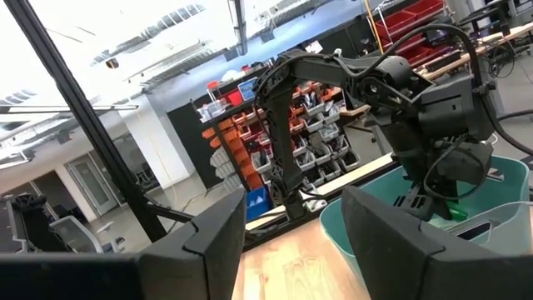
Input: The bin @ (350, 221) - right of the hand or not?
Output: Yes.
